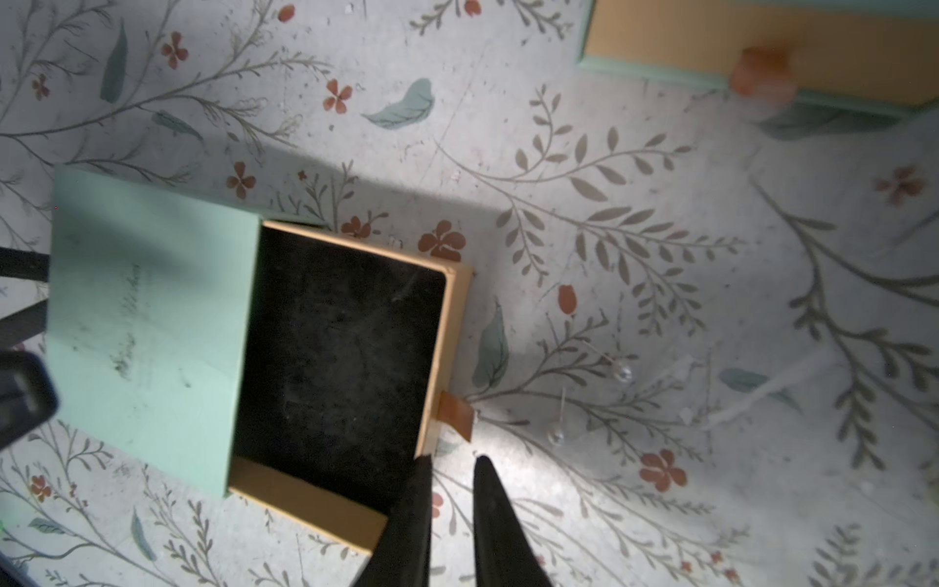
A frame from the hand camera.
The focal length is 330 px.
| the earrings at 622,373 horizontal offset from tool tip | right 54 mm |
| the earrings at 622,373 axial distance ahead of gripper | 23 mm |
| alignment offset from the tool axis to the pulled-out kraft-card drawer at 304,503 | left 52 mm, down 24 mm |
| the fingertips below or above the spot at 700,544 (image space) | above |
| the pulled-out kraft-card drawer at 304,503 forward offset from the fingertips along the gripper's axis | 7 mm |
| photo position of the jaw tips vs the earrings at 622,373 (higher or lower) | lower |
